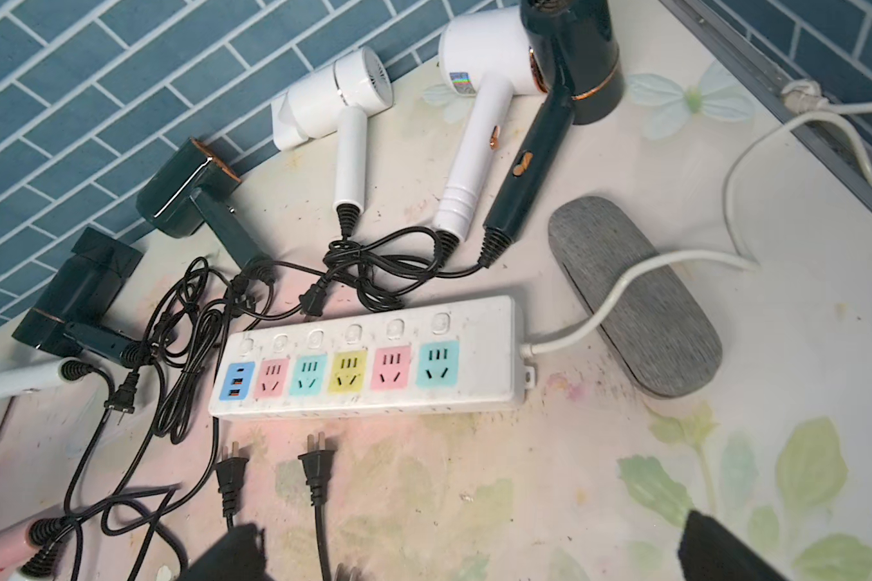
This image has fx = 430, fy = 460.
Would a coin placed midway between the dark green blow dryer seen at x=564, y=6 and the plug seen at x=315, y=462 be on the right of the plug in the photo?
Yes.
If an outpainting tool extended the scene outward past the plug, away from the dark green blow dryer, which border would grow, right or left?
Left.
